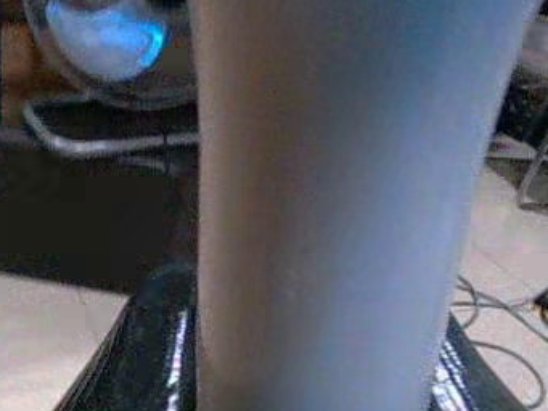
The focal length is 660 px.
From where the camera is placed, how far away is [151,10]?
3.295 feet

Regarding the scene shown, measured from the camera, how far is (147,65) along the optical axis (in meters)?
1.037

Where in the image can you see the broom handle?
(343, 162)

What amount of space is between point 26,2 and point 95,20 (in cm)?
10.5

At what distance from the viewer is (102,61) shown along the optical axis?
100.9cm

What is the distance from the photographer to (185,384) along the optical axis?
0.199 feet

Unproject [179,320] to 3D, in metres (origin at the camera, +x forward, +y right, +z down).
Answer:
(0.068, -0.010, 0.012)

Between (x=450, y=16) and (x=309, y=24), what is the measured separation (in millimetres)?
11

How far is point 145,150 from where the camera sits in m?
1.061

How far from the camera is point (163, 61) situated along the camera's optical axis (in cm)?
105.0

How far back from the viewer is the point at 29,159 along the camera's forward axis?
3.363 feet

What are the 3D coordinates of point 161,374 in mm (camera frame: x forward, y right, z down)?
(61, -11, 16)

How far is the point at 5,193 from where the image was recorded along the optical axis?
105.5cm

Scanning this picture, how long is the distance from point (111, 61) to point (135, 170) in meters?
0.175
